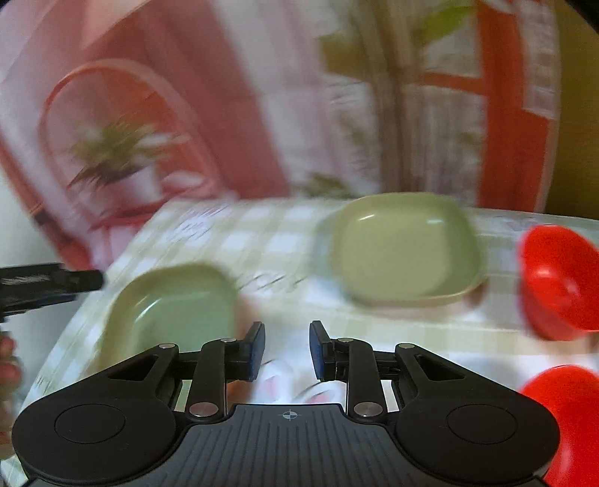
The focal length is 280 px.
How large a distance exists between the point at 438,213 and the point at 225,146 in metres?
0.315

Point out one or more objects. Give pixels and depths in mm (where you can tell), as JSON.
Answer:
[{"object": "red-framed window", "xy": [502, 112]}, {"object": "green-checked tablecloth", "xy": [285, 240], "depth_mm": 337}]

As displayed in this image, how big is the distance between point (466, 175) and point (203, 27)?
382 millimetres

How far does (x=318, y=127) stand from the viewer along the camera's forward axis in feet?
1.123

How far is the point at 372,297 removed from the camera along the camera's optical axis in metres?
0.232

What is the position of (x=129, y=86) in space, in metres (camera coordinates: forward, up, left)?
(0.317, 0.259, 0.237)

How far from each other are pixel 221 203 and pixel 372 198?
0.813ft

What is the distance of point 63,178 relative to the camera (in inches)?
19.00

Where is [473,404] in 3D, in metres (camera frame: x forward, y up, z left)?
(0.050, -0.035, -0.044)

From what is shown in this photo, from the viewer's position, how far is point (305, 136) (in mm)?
360

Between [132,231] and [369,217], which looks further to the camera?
[132,231]

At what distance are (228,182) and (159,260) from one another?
0.598 feet

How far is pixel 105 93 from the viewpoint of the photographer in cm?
32.3

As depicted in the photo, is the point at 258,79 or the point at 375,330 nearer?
the point at 375,330

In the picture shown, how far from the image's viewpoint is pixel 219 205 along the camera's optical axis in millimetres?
444

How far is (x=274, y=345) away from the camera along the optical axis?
238 mm

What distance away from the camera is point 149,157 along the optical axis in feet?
1.438

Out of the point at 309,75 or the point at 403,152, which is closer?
the point at 309,75
